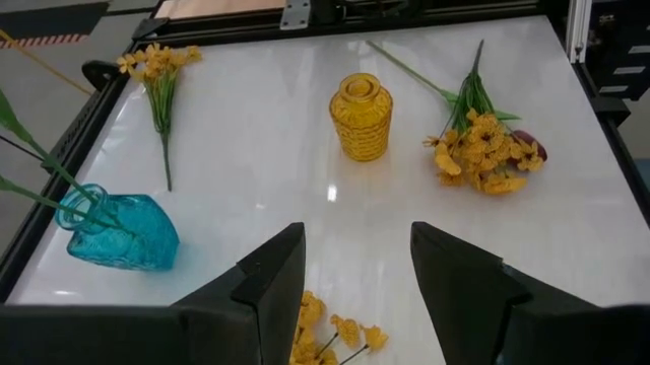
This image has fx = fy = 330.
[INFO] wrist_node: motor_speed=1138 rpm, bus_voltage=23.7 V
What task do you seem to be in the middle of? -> I seem to be arranging artificial flowers into vases.
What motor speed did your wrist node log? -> The logged motor speed was 1138 rpm.
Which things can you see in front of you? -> I can see two glass vases, several bunches of artificial flowers with green stems, a white tabletop and my dark gripper fingers.
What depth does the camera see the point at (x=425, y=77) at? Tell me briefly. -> The camera is 19.4 inches from the point at (x=425, y=77).
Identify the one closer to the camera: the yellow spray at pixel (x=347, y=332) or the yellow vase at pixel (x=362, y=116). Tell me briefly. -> It's the yellow spray.
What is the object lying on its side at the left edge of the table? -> A blue glass vase
